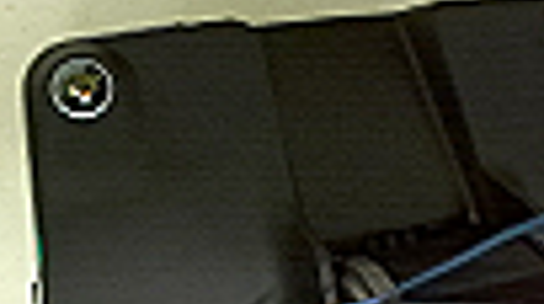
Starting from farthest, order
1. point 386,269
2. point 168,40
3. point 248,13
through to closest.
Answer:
1. point 248,13
2. point 168,40
3. point 386,269

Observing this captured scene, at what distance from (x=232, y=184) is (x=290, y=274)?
0.092 metres

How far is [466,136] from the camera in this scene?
1.635 ft

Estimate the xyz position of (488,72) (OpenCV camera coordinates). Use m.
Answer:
(0.221, -0.083, 0.519)

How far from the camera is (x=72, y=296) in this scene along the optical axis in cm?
38.7

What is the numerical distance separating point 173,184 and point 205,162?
3.4cm

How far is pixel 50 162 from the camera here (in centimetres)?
40.2

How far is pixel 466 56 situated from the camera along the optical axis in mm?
518

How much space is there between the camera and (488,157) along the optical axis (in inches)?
19.39

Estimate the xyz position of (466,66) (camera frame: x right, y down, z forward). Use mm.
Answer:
(198, -88, 515)

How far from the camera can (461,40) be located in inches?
20.52

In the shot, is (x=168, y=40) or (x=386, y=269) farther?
(x=168, y=40)

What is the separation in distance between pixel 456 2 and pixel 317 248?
1.051ft

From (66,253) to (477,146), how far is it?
15.54 inches

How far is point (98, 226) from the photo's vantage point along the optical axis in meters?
0.401

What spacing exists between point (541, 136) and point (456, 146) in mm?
87

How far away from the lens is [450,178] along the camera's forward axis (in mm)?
509

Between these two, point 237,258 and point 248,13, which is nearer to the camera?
point 237,258

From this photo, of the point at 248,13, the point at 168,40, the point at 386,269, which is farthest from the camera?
the point at 248,13

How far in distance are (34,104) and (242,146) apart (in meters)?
0.186

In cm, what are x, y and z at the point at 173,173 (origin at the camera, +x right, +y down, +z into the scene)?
(-8.7, 1.9, 42.1)

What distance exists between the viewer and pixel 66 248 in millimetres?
394
